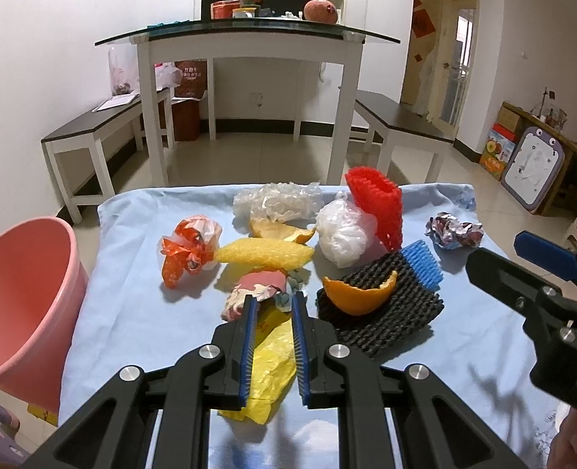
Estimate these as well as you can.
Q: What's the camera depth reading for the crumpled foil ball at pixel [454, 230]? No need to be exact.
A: 25 centimetres
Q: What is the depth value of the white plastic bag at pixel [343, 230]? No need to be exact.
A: 23 centimetres
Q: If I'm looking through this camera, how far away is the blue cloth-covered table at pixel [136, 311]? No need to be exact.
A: 19 centimetres
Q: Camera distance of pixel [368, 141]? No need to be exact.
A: 177 centimetres
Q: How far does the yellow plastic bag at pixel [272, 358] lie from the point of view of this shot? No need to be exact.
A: 15 centimetres
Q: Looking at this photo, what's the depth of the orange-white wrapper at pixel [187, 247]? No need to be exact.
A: 21 centimetres
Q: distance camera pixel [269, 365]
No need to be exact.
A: 15 centimetres
